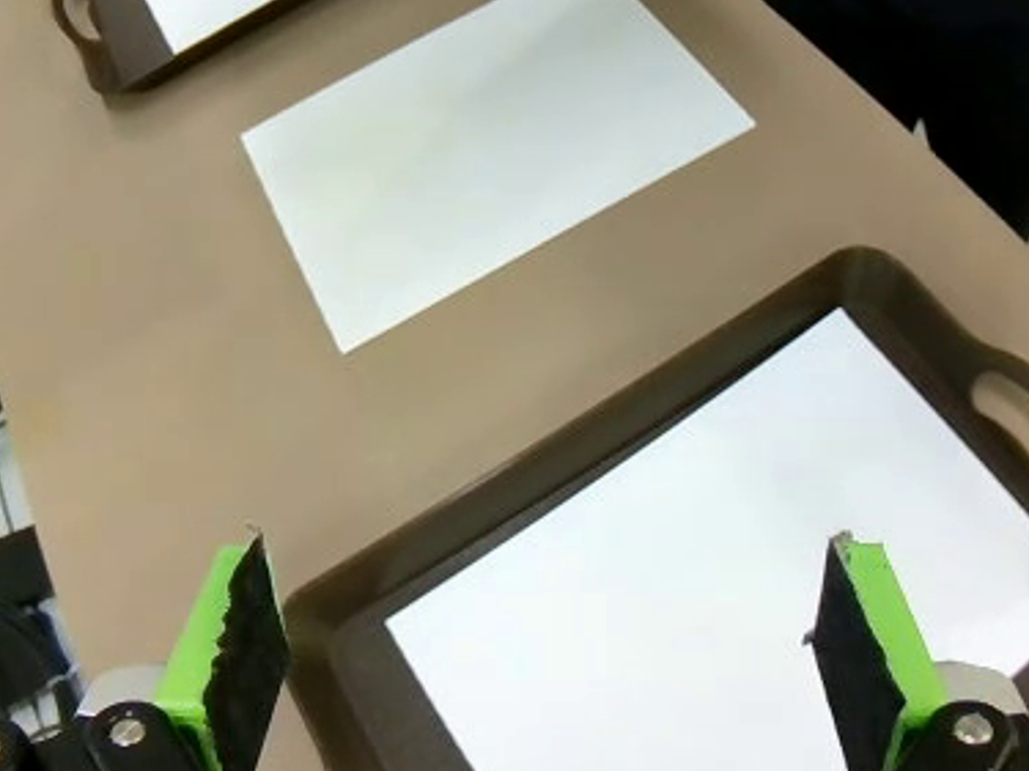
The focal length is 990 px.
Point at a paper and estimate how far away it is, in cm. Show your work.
Position in the image: (451, 157)
Endpoints: (292, 244), (670, 36)
Size in the image = √((670 - 292)² + (244 - 36)²) = 431 px
True size ≈ 29.1 cm
Depth = focal length × true size / size in the image = 990 × 29.1 / 431 = 66.8 cm
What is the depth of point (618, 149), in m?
0.628
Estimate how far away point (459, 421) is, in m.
0.549
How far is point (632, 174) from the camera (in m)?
0.616
